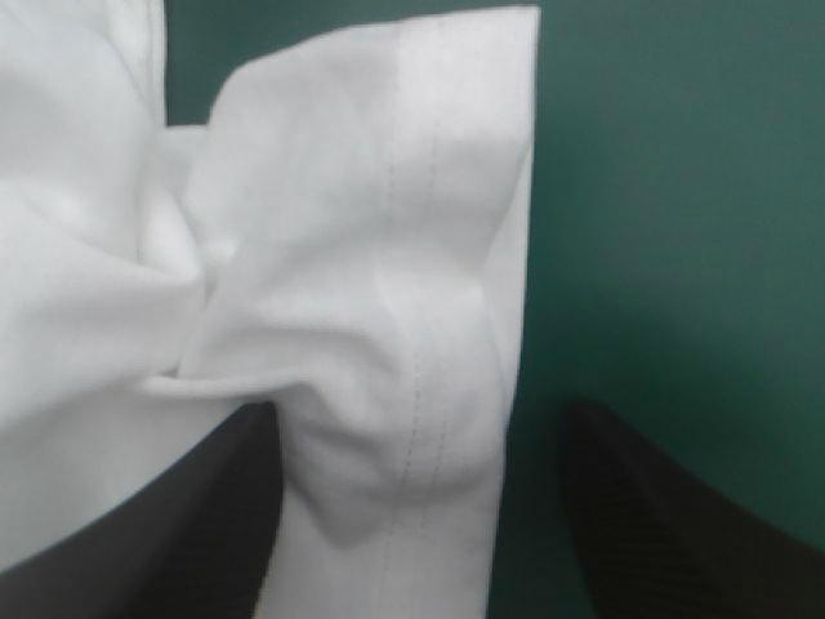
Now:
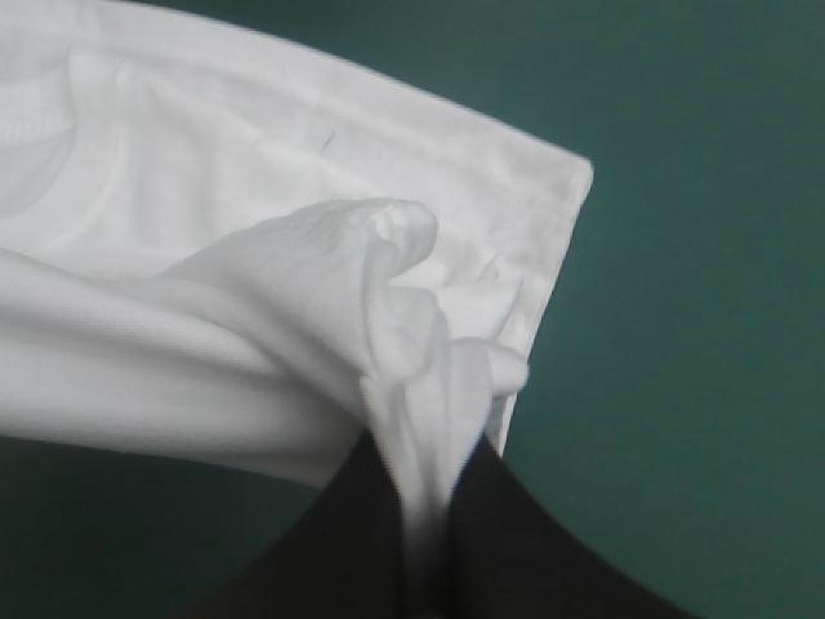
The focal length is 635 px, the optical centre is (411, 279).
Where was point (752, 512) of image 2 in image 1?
[739, 300]
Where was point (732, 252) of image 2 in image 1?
out of view
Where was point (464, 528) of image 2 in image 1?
on the gripper
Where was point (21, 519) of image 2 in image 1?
out of view
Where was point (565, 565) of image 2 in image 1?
on the gripper
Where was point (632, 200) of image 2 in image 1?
out of view
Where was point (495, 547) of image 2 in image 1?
on the gripper
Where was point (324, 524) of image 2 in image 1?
on the gripper
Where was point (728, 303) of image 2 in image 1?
out of view
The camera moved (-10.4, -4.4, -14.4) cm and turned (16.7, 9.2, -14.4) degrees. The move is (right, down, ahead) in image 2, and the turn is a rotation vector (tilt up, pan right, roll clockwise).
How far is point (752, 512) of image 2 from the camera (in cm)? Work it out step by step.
Same point in image 1: (739, 300)
Lens distortion: small
Without the rotation = (739, 300) rotated by (-16.7, -9.2, 14.4) degrees = (599, 554)
Shift in x = 599 - 752 = -153 px
Pixels from centre = 599 - 411 = 188 px
Depth = (focal length * move right - pixels from centre * move ahead) / shift = (635 * (-10.4) - 188 * (-14.4)) / (-153) = (-6604 - (-2707.2)) / (-153) = -3896.8 / (-153) = 25.5 cm
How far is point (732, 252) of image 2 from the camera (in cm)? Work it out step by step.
Same point in image 1: out of view, so can't triangulate
Estimated depth ~ 27.0 cm
